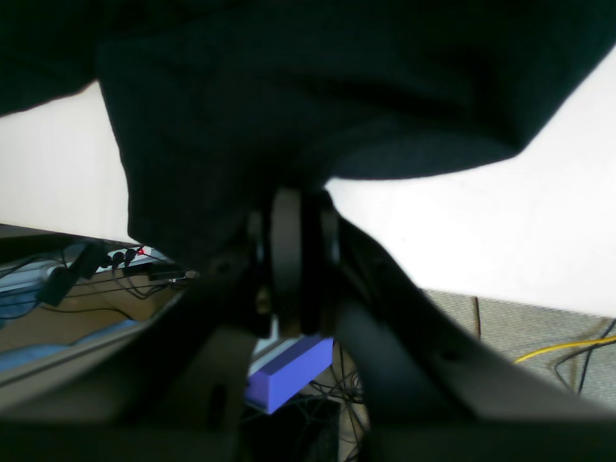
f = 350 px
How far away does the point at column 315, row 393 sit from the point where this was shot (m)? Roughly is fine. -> 1.08 m
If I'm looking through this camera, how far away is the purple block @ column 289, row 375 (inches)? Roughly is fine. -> 15 in
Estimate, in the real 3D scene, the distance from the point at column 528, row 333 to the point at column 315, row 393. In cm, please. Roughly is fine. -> 61 cm
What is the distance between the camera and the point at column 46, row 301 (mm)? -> 958 mm
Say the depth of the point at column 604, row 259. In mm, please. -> 115 mm
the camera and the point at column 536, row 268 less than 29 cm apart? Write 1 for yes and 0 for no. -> 1
